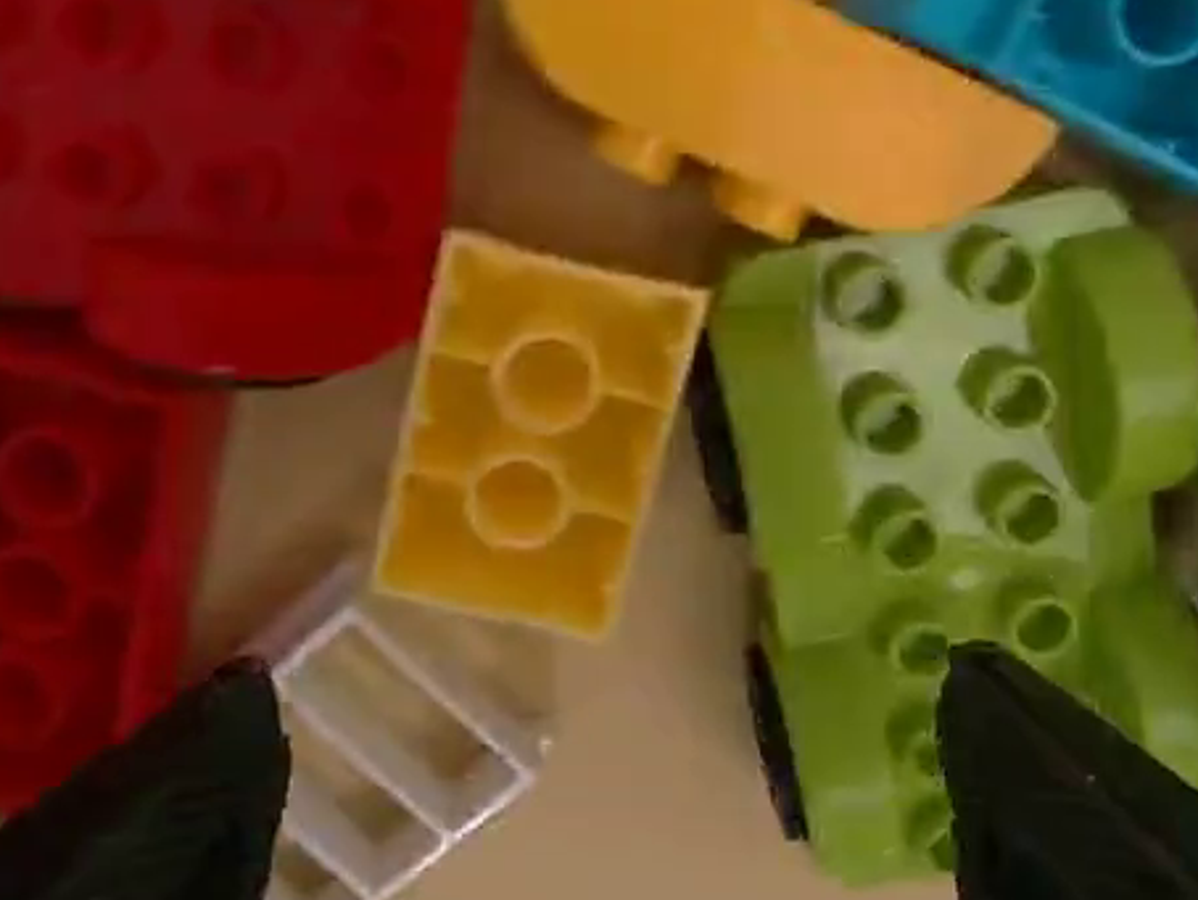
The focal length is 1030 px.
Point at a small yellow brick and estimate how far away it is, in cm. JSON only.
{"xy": [542, 434], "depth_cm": 12.7}
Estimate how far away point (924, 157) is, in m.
0.114
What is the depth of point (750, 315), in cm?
12.9
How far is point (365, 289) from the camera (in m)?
0.121
